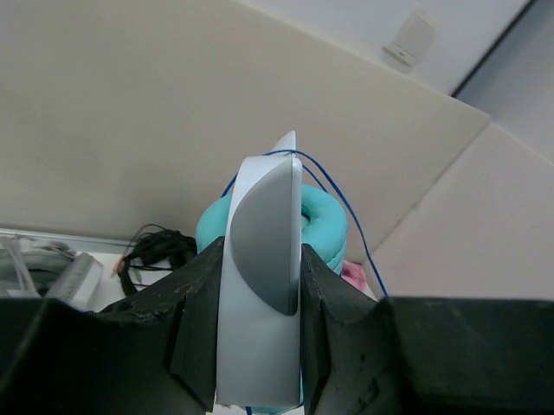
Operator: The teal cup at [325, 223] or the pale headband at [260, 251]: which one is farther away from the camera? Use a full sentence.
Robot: Of the teal cup at [325, 223] and the pale headband at [260, 251], the more distant from the viewpoint is the teal cup.
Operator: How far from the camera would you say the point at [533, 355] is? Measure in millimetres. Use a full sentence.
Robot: From the lens, the point at [533, 355] is about 31 millimetres away.
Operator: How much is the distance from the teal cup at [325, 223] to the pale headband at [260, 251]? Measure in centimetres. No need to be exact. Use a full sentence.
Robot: Between the teal cup at [325, 223] and the pale headband at [260, 251], the distance is 6 centimetres.
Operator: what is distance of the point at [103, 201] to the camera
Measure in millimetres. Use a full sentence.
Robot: The point at [103, 201] sits 644 millimetres from the camera.
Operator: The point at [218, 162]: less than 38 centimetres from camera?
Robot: no
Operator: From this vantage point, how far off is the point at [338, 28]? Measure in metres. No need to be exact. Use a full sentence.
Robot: Measured from the camera, the point at [338, 28] is 0.58 metres away.
